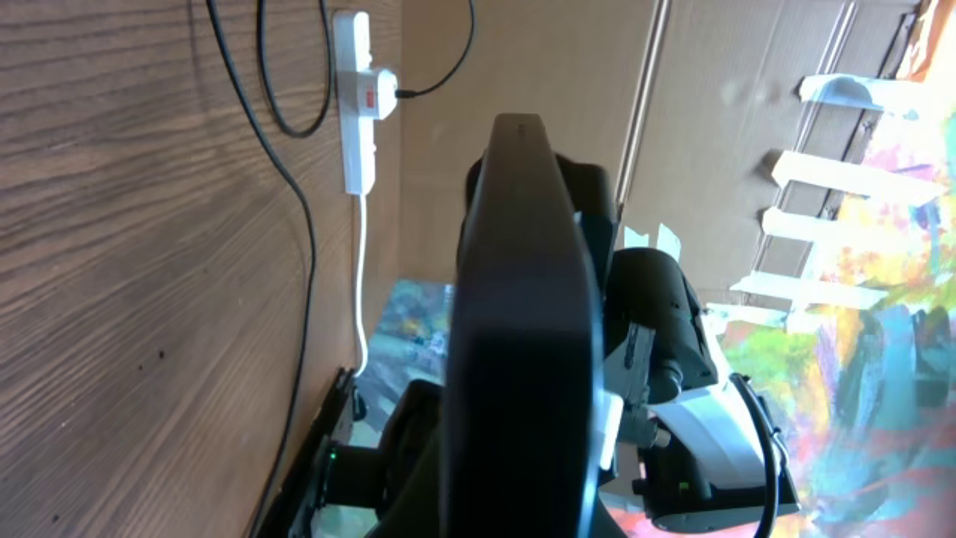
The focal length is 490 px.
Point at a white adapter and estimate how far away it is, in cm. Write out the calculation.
Pixel: (366, 84)
Edge pixels: (338, 104), (396, 99)
Size in pixels = sqrt((396 - 338)^2 + (104 - 99)^2) = 58 px
Physical size: about 6.6 cm
Depth = focal length * physical size / size in pixels = 490 * 6.6 / 58 = 55.8 cm
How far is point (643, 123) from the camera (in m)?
0.899
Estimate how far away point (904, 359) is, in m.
1.115
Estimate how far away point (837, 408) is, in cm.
118.6
